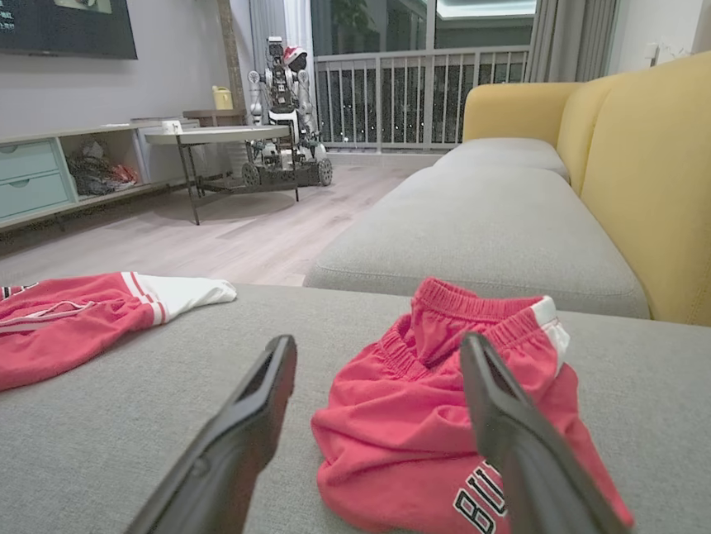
Seen from the camera, the point at [130, 333] lies at a depth of 422 mm.
The distance from the camera to the point at [624, 303] is 578 mm.
The distance of the point at [26, 226] from the point at [604, 30] is about 4071 mm.
In this image, the depth of the point at [604, 30] is roughly 3058 mm.
From where the picture was taken, the point at [229, 310] is about 466 mm away.
The distance from the camera to the point at [26, 226] minus the distance to the point at [585, 276] comes out to 1798 mm.
Relative to the camera, the point at [308, 307] sits at a depth of 460 mm.
